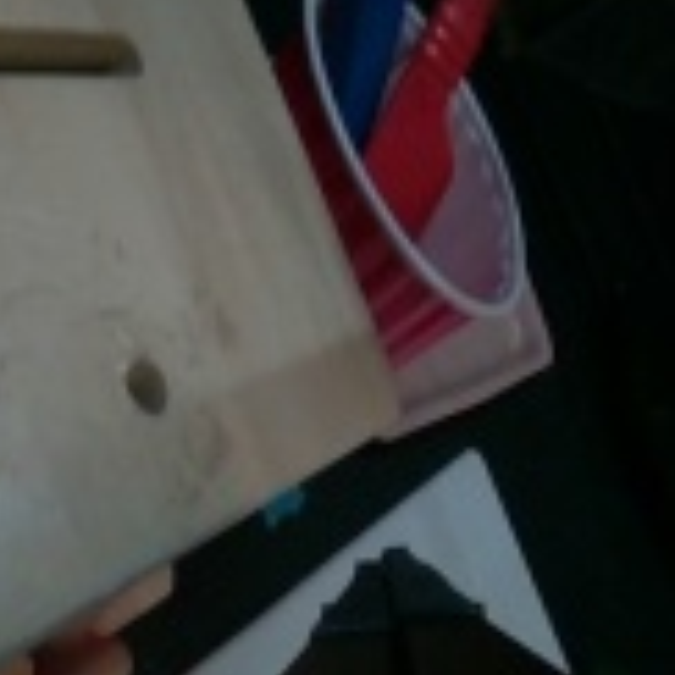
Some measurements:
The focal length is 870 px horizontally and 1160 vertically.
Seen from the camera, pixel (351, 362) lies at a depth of 0.235 m.
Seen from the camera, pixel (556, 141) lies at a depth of 0.667 m.
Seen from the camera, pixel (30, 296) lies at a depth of 0.169 m.
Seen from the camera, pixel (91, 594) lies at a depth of 0.151 m.
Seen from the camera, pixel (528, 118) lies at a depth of 0.656 m.
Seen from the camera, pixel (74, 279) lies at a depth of 0.178 m.
